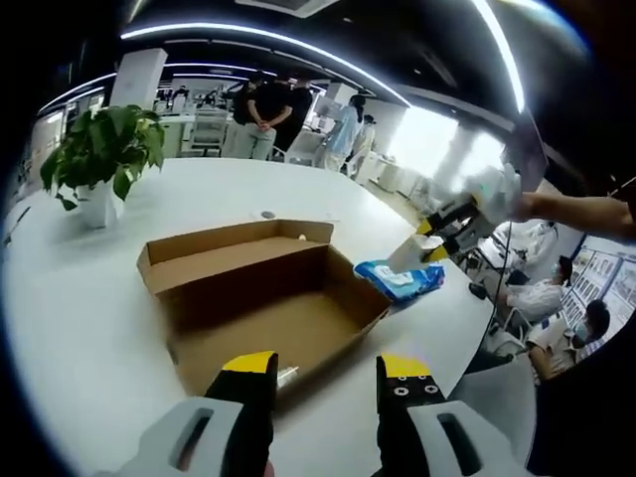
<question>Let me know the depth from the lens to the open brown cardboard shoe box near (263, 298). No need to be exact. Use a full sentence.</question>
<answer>Looking through the camera, the open brown cardboard shoe box near (263, 298) is about 32 centimeters away.</answer>
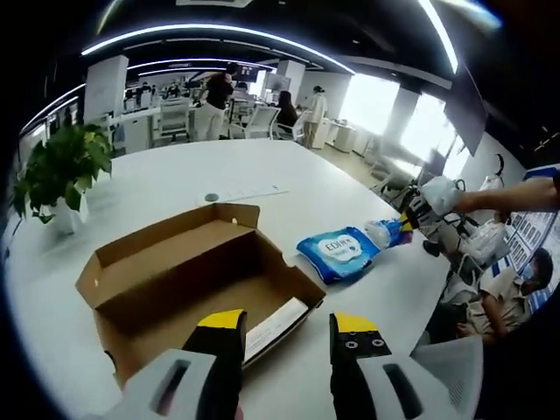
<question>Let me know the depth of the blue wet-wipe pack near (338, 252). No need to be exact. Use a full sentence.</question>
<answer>Looking through the camera, the blue wet-wipe pack near (338, 252) is about 37 centimeters away.</answer>
